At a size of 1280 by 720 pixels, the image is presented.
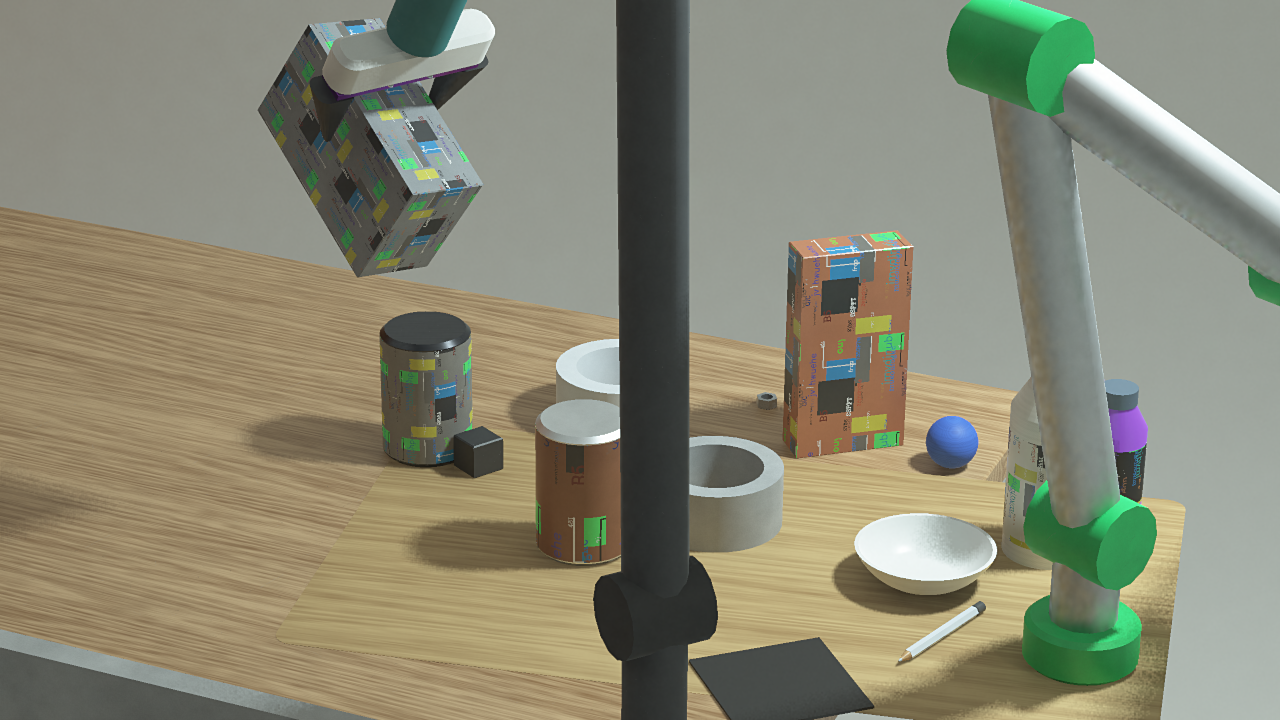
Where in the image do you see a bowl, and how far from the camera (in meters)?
[925, 552], 2.334 meters

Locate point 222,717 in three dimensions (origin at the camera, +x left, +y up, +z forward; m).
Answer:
(0.265, -0.227, 1.928)

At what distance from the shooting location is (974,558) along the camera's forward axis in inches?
91.02

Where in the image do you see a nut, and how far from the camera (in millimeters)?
(766, 401), 2572 millimeters

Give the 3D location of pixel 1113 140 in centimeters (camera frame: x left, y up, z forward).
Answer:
(-30.2, 14.0, 193.6)

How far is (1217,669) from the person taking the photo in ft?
11.250

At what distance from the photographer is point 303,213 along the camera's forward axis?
183.17 inches

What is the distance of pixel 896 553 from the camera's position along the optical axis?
233.0cm

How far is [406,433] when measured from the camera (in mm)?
2457

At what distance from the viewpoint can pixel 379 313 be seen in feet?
9.029

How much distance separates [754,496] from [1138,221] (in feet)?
7.998

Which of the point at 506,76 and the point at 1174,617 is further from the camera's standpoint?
the point at 506,76

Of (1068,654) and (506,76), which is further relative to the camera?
(506,76)

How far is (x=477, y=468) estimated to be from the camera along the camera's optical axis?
8.040ft

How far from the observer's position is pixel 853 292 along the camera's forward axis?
2.442 m

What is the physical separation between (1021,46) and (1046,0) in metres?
3.813

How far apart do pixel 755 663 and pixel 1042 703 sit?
20.7 centimetres

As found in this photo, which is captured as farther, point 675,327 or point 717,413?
point 717,413

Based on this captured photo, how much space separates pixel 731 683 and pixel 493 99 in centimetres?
305.6
